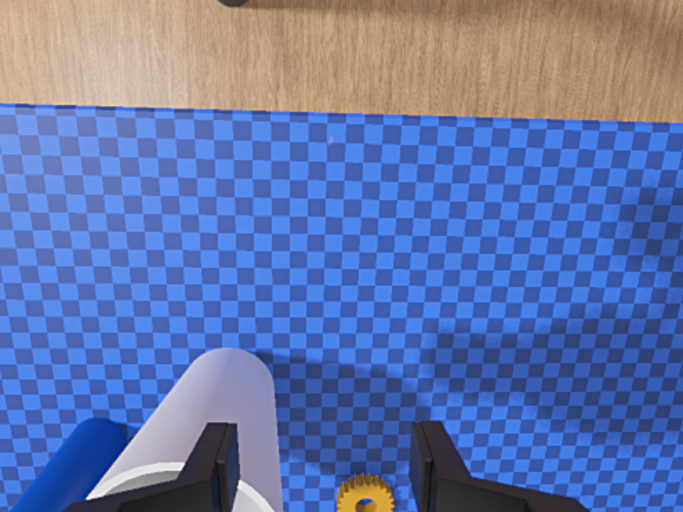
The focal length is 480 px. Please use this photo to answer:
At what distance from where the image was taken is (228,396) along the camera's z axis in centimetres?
20.2

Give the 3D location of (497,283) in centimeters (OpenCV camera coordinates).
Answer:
(8.6, 1.6, 26.3)

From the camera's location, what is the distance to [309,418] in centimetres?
27.4

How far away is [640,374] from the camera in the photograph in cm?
28.3

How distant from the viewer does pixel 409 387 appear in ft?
0.899

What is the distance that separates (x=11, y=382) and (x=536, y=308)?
0.961 ft

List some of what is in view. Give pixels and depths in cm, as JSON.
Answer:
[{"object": "cup", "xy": [175, 432], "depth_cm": 16.7}, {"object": "gear", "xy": [369, 511], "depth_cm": 28.5}, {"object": "cylinder", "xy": [55, 489], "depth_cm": 20.9}]

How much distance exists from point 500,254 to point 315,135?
0.117 metres

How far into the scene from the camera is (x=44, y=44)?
3.261ft

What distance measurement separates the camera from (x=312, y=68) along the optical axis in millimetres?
1044

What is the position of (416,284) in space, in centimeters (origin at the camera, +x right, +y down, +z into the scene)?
(4.1, 1.6, 26.0)

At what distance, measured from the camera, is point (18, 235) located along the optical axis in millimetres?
238

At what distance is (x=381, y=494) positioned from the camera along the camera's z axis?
0.278 meters
